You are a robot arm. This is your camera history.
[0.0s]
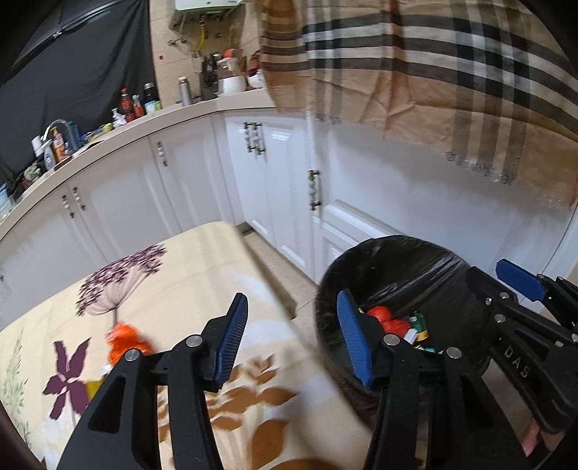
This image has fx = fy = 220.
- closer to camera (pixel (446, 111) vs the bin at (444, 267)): Pixel (446, 111).
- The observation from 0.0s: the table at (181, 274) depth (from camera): 226 millimeters.
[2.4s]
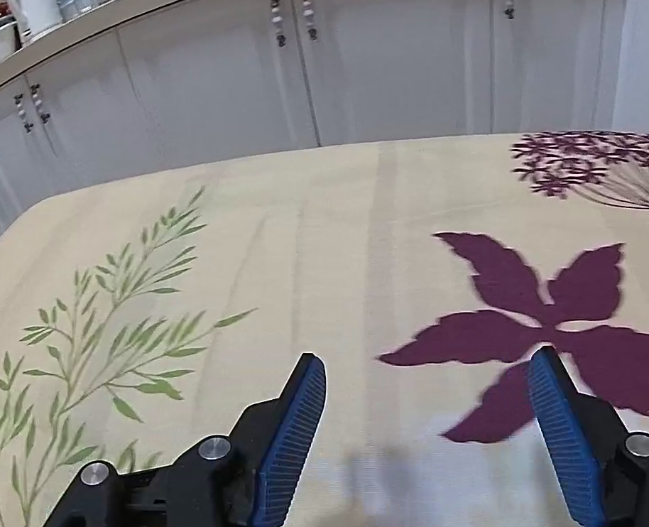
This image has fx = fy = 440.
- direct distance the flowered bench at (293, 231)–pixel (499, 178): 128 millimeters.
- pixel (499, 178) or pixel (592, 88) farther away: Pixel (592, 88).
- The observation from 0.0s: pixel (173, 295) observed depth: 204 millimeters.
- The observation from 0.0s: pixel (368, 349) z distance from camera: 71 millimeters.
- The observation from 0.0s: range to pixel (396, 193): 388 millimeters.
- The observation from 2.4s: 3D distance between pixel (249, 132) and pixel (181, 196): 771 millimeters.
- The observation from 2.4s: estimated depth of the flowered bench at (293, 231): 253 millimeters.
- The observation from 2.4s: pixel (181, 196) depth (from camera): 321 millimeters.
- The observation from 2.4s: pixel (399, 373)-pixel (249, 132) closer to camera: Pixel (399, 373).
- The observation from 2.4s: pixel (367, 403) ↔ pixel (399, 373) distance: 18 millimeters.
